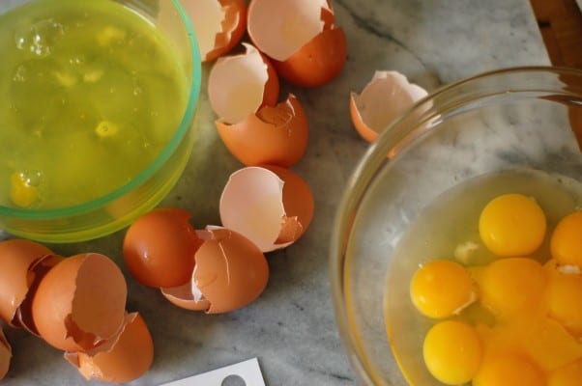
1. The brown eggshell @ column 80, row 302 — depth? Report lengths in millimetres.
Approximately 554 mm
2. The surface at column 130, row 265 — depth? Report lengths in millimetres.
Approximately 588 mm
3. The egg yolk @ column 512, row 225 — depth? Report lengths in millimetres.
Approximately 601 mm
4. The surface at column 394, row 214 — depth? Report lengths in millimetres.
Approximately 625 mm
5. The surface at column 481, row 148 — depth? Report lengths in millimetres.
Approximately 633 mm
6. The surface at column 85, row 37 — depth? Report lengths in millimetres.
Approximately 631 mm
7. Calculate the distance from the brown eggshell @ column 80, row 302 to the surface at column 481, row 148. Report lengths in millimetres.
Approximately 223 mm
